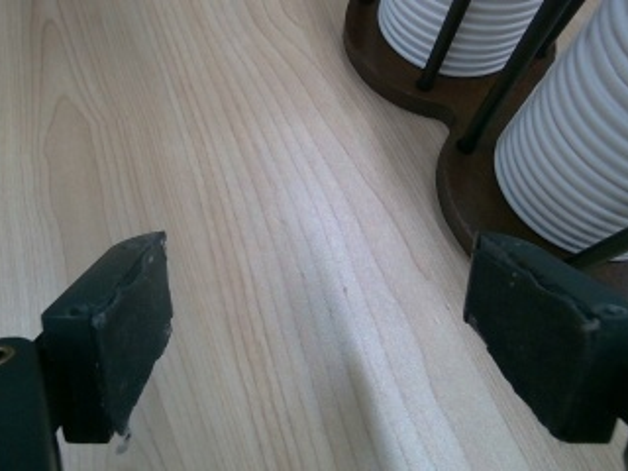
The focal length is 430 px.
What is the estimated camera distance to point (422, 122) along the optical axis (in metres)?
0.211

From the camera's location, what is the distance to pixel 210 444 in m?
0.145

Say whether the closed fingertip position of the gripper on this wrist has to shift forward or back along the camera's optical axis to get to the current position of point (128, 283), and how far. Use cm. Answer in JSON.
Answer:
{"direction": "back", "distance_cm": 4.2}

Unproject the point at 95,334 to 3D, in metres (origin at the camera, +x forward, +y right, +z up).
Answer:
(0.059, -0.031, -0.014)

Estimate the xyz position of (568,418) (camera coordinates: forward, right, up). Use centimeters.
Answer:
(7.2, 4.1, -3.0)

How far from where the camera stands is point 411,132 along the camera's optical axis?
208mm

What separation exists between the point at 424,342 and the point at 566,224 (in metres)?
0.067

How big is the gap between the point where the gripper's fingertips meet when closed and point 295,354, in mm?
62

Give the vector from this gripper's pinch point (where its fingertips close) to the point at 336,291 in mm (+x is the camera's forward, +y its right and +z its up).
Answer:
(59, 8, -16)

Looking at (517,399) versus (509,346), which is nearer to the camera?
(509,346)

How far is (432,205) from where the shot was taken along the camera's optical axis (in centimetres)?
19.2

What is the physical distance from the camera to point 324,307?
0.169 metres

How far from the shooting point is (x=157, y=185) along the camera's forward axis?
187 mm

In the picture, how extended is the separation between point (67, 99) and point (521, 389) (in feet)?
0.735

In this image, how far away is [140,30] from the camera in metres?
0.226

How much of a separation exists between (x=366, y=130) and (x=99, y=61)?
0.471 feet

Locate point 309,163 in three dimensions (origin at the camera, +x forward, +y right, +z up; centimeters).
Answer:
(19.7, -0.3, 3.3)

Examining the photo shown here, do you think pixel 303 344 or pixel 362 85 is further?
pixel 362 85

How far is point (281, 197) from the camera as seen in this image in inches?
7.42

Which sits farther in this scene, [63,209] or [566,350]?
[63,209]

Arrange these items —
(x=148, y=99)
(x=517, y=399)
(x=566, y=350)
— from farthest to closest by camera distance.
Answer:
(x=148, y=99), (x=517, y=399), (x=566, y=350)

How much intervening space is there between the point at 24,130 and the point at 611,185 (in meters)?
0.241

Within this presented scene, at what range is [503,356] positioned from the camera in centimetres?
8.9

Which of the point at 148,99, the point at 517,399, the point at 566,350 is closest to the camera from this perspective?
the point at 566,350

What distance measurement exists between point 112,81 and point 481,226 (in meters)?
0.189

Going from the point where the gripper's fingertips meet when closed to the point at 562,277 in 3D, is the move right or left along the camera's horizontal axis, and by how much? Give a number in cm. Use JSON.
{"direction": "right", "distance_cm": 4.2}

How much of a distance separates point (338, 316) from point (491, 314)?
82 millimetres
